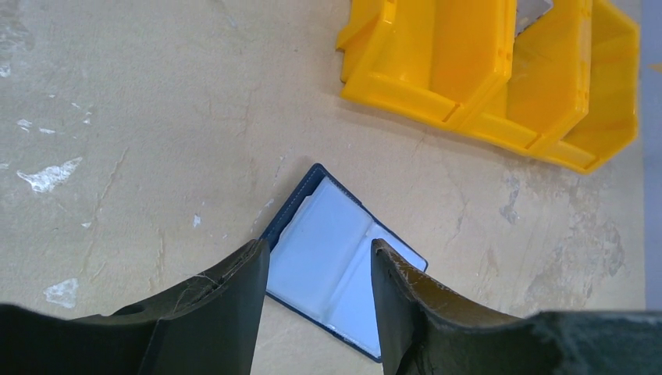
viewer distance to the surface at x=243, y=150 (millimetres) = 253
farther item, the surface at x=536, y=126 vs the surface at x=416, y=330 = surface at x=536, y=126
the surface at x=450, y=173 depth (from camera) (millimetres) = 351
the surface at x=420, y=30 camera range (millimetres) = 334
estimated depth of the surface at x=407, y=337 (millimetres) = 78
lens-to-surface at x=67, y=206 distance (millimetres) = 202
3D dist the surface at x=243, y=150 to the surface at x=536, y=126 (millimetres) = 302
